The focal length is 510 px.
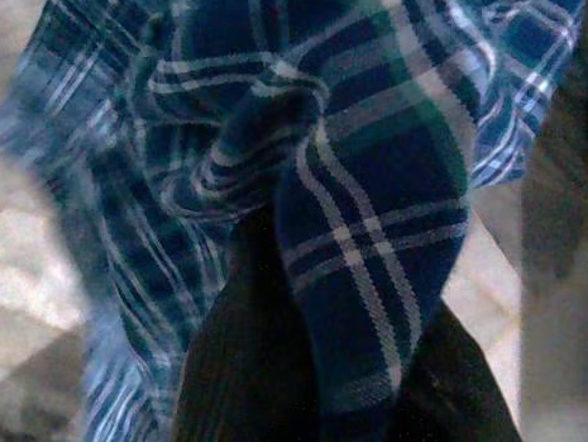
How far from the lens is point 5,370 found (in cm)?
67.3

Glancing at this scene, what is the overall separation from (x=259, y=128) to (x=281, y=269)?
0.066 ft

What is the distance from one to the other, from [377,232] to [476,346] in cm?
1.9

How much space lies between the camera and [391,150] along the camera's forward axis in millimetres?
59

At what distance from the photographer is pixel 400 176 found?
0.192 ft

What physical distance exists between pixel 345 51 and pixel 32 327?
0.76m

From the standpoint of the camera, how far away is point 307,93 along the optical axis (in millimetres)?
66

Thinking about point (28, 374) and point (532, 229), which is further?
point (532, 229)

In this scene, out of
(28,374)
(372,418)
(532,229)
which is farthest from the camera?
(532,229)

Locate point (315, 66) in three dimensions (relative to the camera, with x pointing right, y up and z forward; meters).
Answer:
(0.003, 0.020, 0.064)

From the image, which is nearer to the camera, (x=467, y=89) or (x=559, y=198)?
(x=467, y=89)

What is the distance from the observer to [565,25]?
0.11m

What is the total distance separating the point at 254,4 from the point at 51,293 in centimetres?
75.1

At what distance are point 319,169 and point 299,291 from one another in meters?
0.01

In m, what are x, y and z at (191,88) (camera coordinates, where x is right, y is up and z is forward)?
(-0.018, 0.023, 0.085)

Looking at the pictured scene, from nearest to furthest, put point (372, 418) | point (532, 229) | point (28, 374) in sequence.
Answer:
point (372, 418), point (28, 374), point (532, 229)

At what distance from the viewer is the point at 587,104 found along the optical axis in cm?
101.7

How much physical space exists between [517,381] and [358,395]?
2.765 ft

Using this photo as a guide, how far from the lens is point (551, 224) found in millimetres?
911

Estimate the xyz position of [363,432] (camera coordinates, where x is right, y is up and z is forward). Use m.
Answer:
(0.008, -0.024, 0.059)

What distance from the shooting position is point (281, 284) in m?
0.06

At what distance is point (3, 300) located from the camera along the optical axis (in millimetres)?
709

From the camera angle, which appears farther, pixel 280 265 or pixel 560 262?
pixel 560 262
